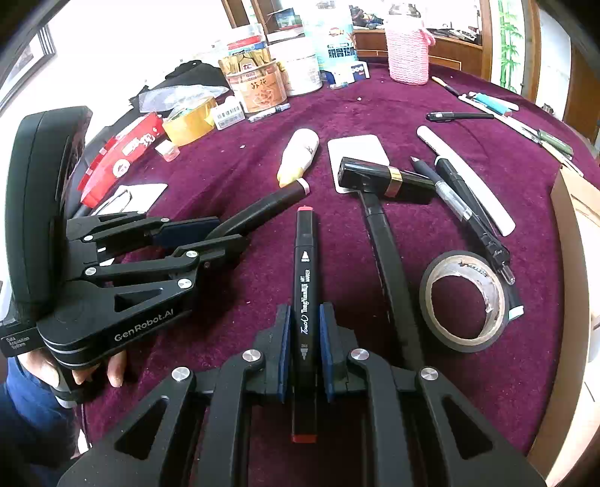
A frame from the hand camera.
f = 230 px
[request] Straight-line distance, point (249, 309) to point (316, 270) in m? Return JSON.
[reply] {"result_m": 0.049}
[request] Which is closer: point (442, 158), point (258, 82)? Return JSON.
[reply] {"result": "point (442, 158)"}
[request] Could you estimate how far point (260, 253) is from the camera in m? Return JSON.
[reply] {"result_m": 0.160}
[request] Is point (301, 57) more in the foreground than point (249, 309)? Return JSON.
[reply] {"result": false}
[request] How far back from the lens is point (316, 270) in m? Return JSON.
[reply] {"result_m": 0.127}
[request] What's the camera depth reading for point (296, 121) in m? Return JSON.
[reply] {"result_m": 0.266}
